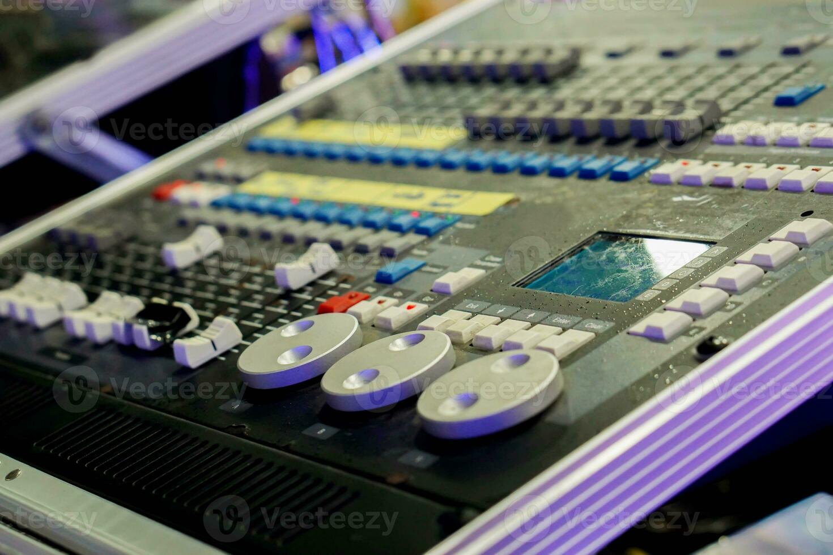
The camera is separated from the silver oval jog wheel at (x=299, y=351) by 28.3 in.
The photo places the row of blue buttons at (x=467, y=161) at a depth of 36.2 in.
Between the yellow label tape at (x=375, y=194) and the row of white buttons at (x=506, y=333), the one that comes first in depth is the row of white buttons.
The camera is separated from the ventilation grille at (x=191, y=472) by 27.0 in.
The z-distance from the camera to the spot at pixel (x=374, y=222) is 34.4 in.
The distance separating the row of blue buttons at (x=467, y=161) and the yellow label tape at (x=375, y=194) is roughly 2.4 in.
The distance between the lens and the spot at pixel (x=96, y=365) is 32.4 in.
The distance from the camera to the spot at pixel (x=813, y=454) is 30.6 in.
